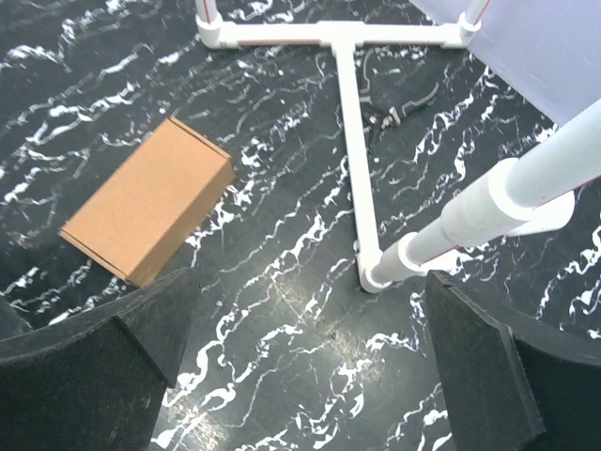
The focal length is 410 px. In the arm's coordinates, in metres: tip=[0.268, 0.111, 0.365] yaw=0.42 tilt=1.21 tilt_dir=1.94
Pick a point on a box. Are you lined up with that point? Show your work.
Box: pixel (131, 225)
Going straight down, the gripper lands at: (283, 343)
Error right in the image ≈ -0.170 m
Error up in the image ≈ 0.120 m
Image right, in the arm's axes = (cos(yaw), sin(yaw)) = (cos(0.42), sin(0.42)) = (0.913, 0.408)
Image up, in the arm's axes = (-sin(yaw), cos(yaw)) = (-0.408, 0.913)
Move = error right × image right + error up × image up = -0.170 × (0.913, 0.408) + 0.120 × (-0.408, 0.913) = (-0.204, 0.040) m
Goal = tip + move = (0.268, 0.111) + (-0.204, 0.040) = (0.064, 0.151) m
Distance to move = √((-0.204)² + 0.040²) = 0.208 m
Lined up (within 0.02 m)? 0.208 ≥ 0.02, so no
